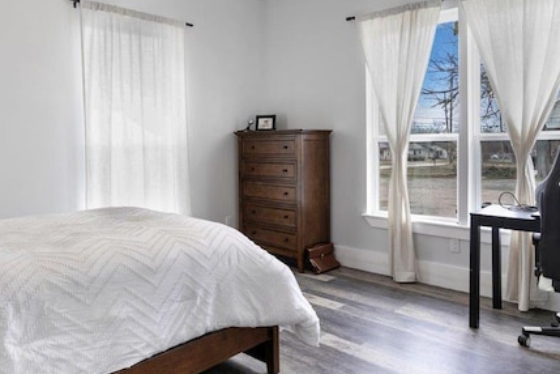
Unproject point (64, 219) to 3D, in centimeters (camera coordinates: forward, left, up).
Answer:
(245, 120, -17)

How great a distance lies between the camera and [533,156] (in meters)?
3.07

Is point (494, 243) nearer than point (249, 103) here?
Yes

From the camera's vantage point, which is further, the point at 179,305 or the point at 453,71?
the point at 453,71

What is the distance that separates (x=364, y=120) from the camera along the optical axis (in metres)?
3.90

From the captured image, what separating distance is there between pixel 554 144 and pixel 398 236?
131 centimetres

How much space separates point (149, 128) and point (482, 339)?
2.88 metres

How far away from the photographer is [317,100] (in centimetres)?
423

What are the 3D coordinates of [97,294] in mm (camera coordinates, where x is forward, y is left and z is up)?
(1591, 656, -383)

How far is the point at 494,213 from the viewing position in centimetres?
263

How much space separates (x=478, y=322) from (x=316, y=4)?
3089 mm

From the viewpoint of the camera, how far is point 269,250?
13.7ft

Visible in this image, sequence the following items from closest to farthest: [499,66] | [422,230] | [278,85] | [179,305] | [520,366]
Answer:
[179,305] < [520,366] < [499,66] < [422,230] < [278,85]

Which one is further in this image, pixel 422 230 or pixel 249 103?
pixel 249 103

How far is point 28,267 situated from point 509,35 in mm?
3138

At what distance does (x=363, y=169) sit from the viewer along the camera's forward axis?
13.0 ft

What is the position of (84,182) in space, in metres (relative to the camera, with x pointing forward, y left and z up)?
(3.41, 1.53, 0.04)

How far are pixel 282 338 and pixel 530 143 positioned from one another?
2069mm

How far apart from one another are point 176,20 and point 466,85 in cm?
256

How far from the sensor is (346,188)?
13.5 feet

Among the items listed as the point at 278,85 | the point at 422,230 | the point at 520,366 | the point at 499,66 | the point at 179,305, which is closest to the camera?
the point at 179,305

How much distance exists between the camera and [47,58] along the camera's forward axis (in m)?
3.17

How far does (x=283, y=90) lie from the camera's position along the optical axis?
4.51 m
